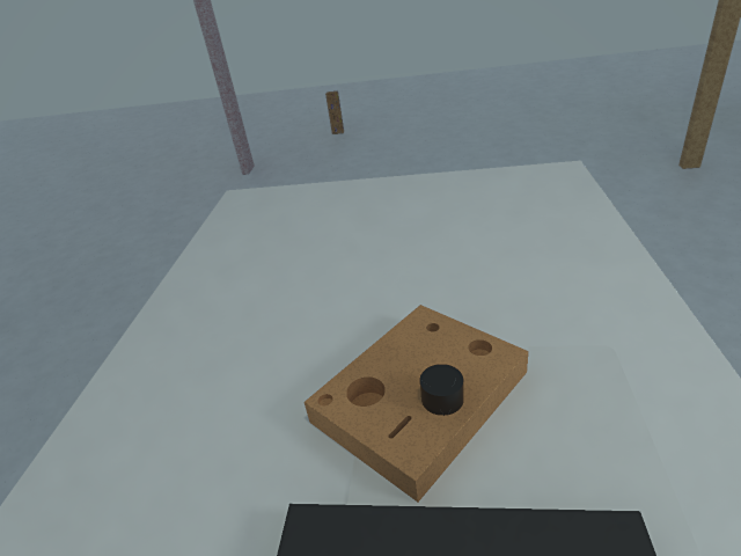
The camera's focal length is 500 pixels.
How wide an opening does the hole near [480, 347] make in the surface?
2.3 cm
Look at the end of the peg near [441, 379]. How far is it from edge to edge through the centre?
3.8 cm
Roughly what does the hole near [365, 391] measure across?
3.7 cm
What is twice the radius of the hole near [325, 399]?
1.4 cm
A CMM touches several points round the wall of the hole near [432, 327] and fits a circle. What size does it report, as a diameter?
1.4 cm
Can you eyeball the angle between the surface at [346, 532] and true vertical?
90 deg
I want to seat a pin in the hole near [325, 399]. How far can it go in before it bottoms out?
0.6 cm
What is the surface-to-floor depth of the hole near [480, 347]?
1.3 cm
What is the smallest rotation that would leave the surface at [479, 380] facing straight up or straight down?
0 deg
